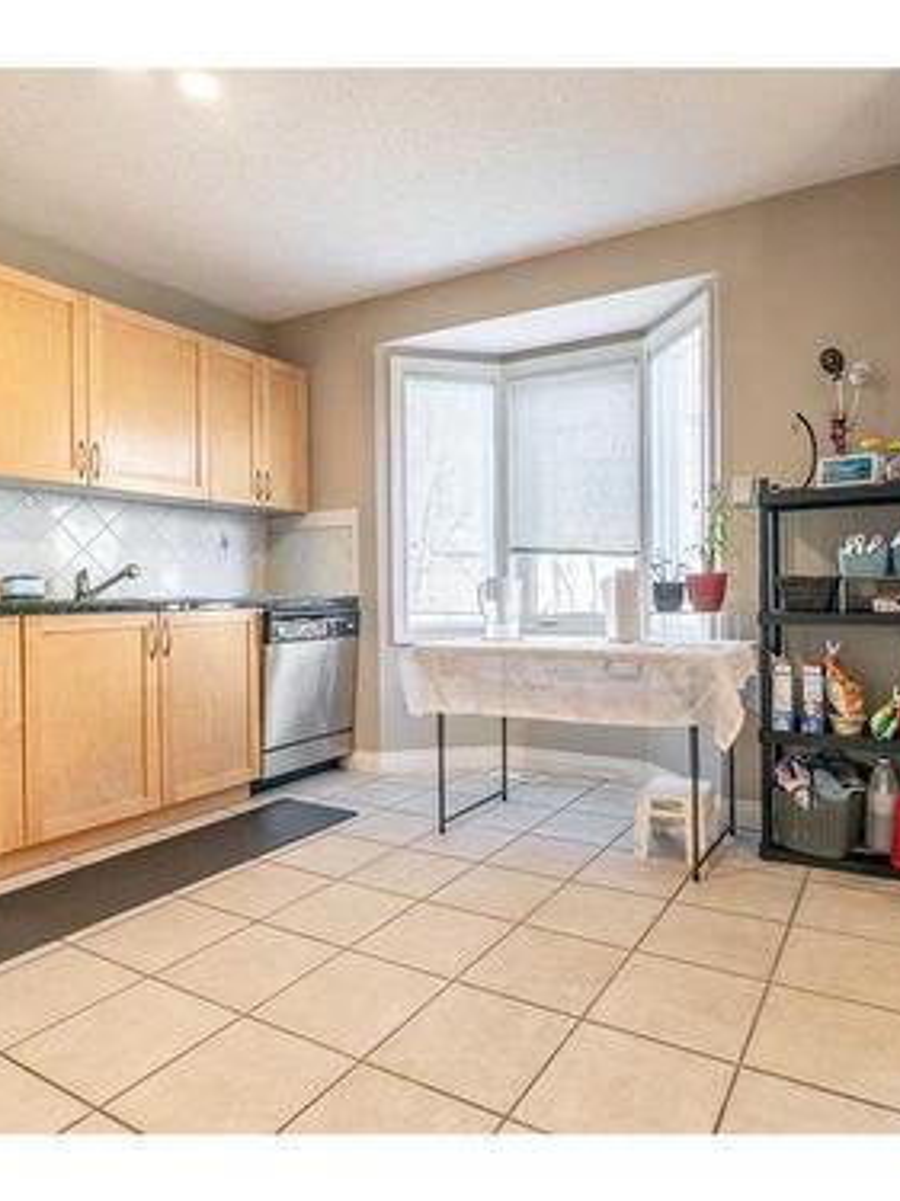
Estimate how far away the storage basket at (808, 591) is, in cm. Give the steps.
Edges: (778, 594), (838, 594)
Actual size ≈ 20.0 cm
Size in the image = 838 - 778 = 60 px
Focal length ≈ 730 px
Distance from the camera = focal length * actual size / size in the image = 730 * 20.0 / 60 = 243.3 cm
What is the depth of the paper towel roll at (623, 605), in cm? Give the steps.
Edges: (622, 567), (624, 643)
Actual size ≈ 27.0 cm
Size in the image = sqrt((624 - 622)^2 + (643 - 567)^2) = 76 px
Distance from the camera = focal length * actual size / size in the image = 730 * 27.0 / 76 = 259.3 cm
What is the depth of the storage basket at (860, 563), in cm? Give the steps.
Edges: (838, 563), (888, 563)
Actual size ≈ 15.8 cm
Size in the image = 888 - 838 = 50 px
Distance from the camera = focal length * actual size / size in the image = 730 * 15.8 / 50 = 230.7 cm
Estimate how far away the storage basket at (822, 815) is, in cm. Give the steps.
Edges: (771, 815), (862, 815)
Actual size ≈ 30.0 cm
Size in the image = 862 - 771 = 91 px
Distance from the camera = focal length * actual size / size in the image = 730 * 30.0 / 91 = 240.7 cm
